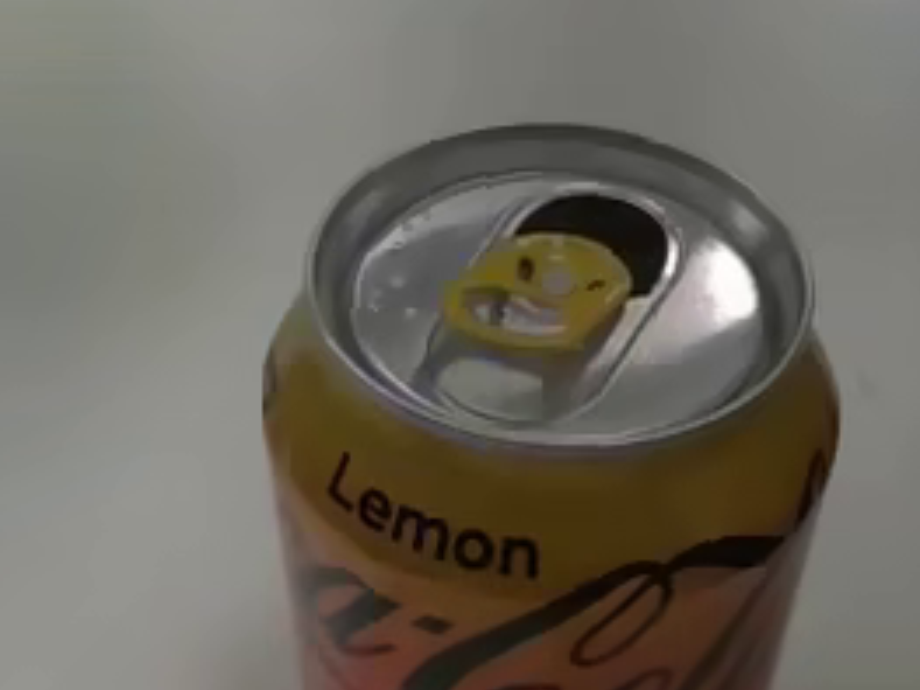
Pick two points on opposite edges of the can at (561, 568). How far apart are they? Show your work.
Actual size ≈ 6.1 cm
Opposite edges: (279, 489), (781, 630)
Apparent size = √((781 - 279)² + (630 - 489)²) = 521 px
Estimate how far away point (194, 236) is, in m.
0.35
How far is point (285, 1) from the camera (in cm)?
43.9
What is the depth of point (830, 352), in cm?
33.0
